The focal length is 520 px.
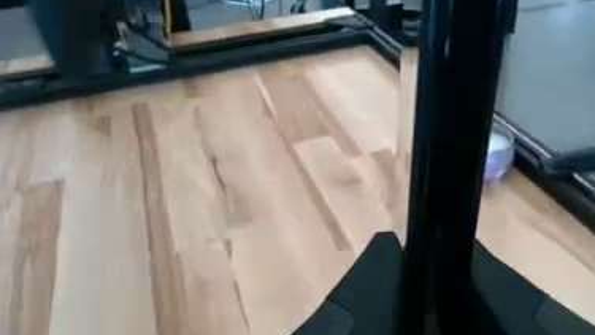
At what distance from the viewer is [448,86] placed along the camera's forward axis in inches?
2.71

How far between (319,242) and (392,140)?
0.168 m

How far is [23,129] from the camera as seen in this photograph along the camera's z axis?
2.079 feet

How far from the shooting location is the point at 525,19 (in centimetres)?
286.9

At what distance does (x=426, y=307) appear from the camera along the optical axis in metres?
0.080

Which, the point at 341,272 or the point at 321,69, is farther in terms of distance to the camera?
the point at 321,69

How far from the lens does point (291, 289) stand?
38.1 cm

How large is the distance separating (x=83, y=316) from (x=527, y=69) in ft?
7.926

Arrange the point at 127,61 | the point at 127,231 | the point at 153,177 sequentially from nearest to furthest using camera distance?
1. the point at 127,231
2. the point at 153,177
3. the point at 127,61

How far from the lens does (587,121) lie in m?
1.932

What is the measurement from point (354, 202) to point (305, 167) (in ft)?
0.248

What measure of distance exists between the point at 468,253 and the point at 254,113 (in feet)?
1.799

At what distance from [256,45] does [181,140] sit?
0.797 ft

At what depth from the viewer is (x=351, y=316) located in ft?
0.220

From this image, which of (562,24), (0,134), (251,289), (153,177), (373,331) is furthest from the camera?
(562,24)

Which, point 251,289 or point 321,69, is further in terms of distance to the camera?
point 321,69

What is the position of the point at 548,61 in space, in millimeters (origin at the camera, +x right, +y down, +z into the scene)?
(1240, -528, 2410)

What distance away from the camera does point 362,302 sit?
0.233 feet

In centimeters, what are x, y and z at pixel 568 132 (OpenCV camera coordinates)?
(105.5, -13.7, 188.3)

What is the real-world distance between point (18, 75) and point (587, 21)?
300.3 centimetres

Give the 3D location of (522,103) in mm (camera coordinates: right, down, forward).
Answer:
(964, -272, 2101)

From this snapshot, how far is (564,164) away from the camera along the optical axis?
1.384 feet

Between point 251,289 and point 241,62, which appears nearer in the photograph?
point 251,289
